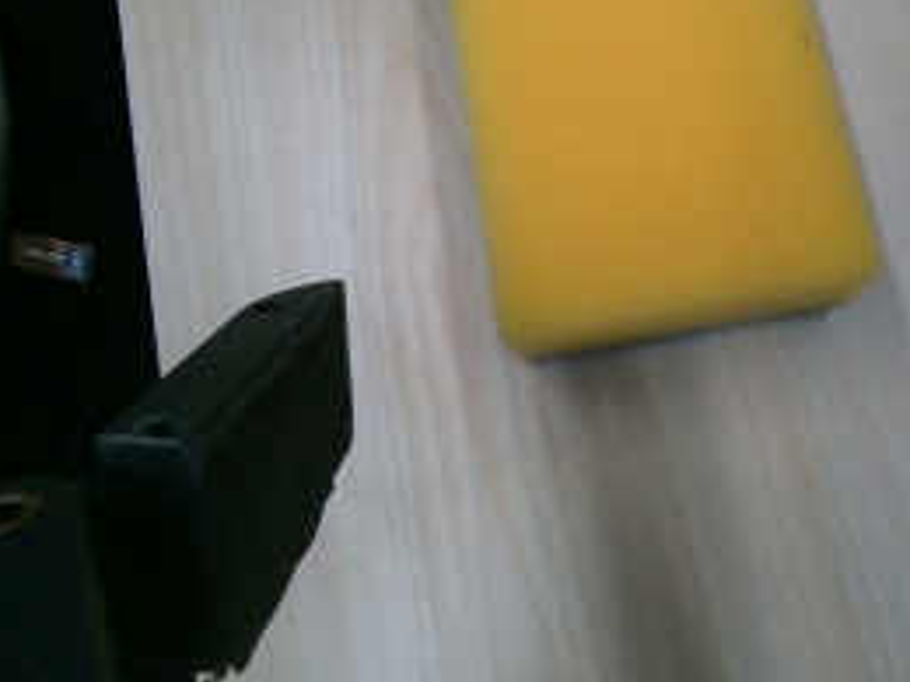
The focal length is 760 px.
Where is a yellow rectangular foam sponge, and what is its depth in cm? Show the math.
Position in the image: (677, 218)
Edges: (465, 104), (822, 53)
Span in the image = sqrt((822 - 465)^2 + (104 - 53)^2) = 361 px
Physical span ≈ 7.1 cm
Depth = focal length * physical span / span in the image = 760 * 7.1 / 361 = 14.9 cm
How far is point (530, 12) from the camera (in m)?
0.153
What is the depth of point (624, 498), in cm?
16.0
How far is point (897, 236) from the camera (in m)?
0.168
